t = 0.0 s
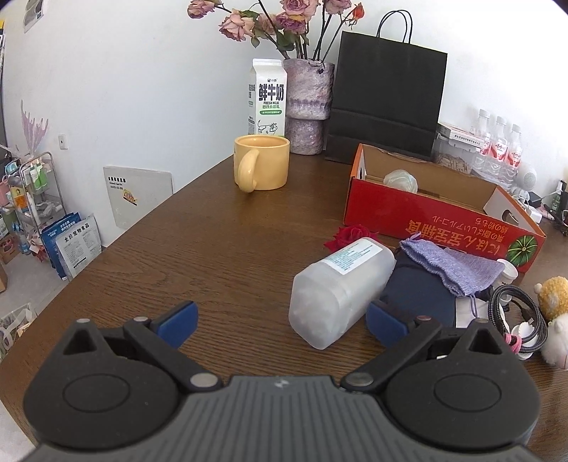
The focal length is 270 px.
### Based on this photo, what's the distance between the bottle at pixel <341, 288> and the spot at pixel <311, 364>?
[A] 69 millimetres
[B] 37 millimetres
[A]

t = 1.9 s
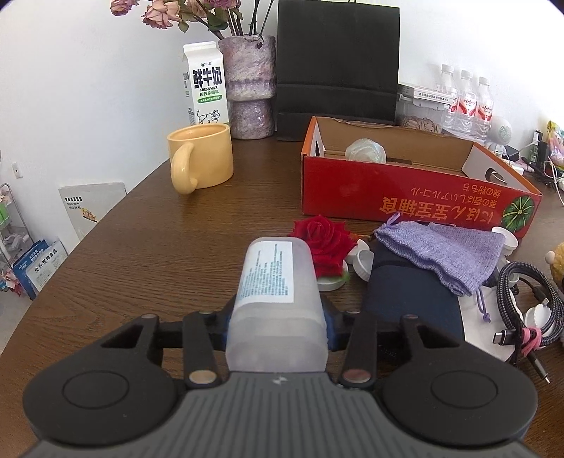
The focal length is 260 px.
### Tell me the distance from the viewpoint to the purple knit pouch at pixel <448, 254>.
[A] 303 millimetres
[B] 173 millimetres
[B]

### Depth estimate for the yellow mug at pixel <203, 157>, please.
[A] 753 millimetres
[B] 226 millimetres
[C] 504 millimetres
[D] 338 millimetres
[D]

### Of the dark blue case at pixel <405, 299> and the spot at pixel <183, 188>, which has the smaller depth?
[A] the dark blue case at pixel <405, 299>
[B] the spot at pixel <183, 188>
[A]

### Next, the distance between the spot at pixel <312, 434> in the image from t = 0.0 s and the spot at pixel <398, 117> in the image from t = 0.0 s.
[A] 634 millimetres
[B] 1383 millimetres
[A]

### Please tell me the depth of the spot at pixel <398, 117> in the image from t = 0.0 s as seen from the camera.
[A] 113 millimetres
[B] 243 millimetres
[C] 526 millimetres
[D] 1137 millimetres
[C]

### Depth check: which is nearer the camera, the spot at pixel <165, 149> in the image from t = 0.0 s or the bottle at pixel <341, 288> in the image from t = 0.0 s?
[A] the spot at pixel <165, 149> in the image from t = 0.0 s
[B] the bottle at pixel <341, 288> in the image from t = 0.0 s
[B]

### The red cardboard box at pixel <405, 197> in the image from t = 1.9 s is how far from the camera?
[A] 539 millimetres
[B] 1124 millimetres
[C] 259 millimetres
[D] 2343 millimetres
[C]

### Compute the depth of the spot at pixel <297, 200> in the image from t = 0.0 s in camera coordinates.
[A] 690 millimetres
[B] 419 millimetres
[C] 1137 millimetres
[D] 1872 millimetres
[B]

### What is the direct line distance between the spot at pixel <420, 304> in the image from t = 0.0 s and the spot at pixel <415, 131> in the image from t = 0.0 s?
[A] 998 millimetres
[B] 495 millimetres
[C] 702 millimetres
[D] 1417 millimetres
[B]

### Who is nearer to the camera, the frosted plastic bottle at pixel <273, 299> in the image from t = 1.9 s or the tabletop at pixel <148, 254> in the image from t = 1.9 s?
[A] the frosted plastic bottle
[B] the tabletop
[A]

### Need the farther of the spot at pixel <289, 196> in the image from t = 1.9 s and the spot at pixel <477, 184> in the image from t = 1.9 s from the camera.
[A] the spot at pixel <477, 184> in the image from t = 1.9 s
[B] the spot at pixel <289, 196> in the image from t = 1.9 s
[B]

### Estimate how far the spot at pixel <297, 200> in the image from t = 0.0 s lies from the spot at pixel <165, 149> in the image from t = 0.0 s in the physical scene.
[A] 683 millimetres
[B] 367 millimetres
[A]

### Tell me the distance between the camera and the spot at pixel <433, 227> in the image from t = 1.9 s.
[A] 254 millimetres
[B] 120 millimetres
[A]

